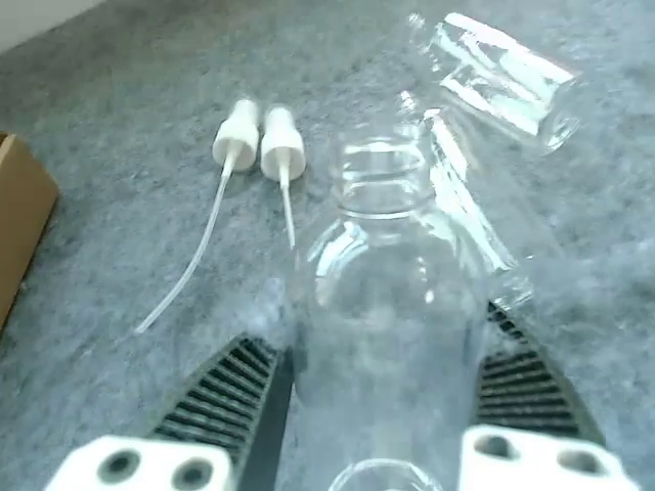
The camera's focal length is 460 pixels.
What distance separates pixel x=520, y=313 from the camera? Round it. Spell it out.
Nineteen centimetres.
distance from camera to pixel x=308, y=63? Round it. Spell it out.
Thirty centimetres.
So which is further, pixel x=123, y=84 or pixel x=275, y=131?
Pixel x=123, y=84.
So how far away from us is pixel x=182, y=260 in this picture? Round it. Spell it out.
Twenty-two centimetres.
